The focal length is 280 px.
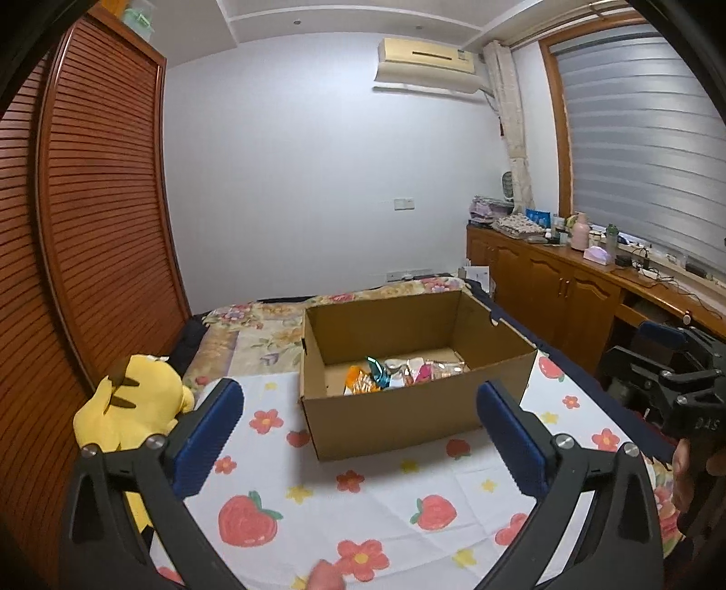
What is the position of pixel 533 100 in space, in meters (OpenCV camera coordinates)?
(1.378, -1.610, 1.456)

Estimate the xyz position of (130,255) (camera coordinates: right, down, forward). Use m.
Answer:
(-0.811, -0.163, 0.725)

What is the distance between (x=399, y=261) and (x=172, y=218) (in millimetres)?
1959

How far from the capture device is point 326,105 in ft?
5.695

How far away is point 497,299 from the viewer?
2.053 m

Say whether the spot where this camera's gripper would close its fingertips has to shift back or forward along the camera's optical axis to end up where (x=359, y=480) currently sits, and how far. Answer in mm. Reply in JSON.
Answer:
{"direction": "forward", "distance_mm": 165}

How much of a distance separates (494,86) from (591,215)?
1.319 m

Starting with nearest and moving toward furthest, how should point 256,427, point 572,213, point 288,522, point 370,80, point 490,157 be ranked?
point 288,522 → point 256,427 → point 572,213 → point 370,80 → point 490,157

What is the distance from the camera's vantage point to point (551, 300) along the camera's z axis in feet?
4.714

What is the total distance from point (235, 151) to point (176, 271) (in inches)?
47.66

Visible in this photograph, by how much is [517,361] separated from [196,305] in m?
2.454

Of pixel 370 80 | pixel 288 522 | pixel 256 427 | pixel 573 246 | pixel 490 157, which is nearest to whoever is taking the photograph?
pixel 288 522

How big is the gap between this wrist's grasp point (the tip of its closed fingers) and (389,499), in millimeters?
242

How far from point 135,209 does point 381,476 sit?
112.4cm

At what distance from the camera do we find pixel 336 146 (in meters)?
1.886

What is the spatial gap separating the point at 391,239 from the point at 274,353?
152.7 cm

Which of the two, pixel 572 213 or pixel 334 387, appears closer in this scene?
pixel 334 387

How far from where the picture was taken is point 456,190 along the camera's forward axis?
7.191 feet

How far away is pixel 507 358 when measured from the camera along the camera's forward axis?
1.252 ft

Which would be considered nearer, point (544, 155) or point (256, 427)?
point (256, 427)

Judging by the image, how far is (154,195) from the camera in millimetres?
882

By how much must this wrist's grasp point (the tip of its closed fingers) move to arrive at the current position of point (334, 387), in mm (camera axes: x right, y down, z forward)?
(-45, 115, 338)

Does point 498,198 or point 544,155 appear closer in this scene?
point 544,155

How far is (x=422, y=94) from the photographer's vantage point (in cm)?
181.0

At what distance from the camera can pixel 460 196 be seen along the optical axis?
2219 mm

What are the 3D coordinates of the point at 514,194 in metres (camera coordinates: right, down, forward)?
(1.229, -0.856, 1.871)

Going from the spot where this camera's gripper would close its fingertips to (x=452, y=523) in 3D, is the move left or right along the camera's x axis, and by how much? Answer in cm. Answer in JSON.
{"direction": "right", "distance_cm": 10.2}
